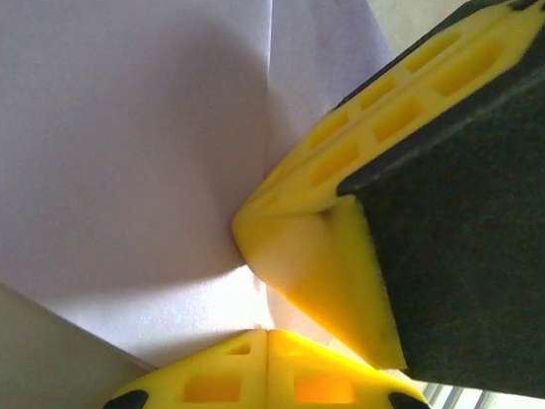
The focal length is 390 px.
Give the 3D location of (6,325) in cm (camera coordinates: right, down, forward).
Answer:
(-4.3, 2.0, 6.1)

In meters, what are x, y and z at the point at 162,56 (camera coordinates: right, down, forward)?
(-0.021, -0.028, 0.072)

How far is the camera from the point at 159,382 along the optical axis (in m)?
0.07

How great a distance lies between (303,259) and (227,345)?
3.0cm

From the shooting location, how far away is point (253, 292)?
3.61 inches

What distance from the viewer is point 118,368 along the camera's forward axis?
7.3cm

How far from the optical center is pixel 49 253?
0.06m

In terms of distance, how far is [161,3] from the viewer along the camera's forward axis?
2.80 inches

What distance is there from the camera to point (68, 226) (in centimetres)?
6.5

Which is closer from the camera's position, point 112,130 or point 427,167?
point 427,167

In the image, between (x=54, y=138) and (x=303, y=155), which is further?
(x=303, y=155)

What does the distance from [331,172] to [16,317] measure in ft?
0.19

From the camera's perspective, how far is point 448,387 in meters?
0.16

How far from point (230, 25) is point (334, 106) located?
0.04 m

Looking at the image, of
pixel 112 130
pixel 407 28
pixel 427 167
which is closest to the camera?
pixel 427 167

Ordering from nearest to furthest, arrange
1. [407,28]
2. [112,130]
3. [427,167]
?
[427,167]
[112,130]
[407,28]

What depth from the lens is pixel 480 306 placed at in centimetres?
5.4

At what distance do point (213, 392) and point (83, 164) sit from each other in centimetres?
4.8

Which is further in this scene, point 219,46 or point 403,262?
point 219,46

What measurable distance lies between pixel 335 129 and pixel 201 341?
2.15 inches

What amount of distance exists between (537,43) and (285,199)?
1.63 inches

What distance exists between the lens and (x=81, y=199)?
0.07 metres

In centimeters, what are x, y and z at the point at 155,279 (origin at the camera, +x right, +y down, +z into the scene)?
(-2.3, 1.5, 7.6)
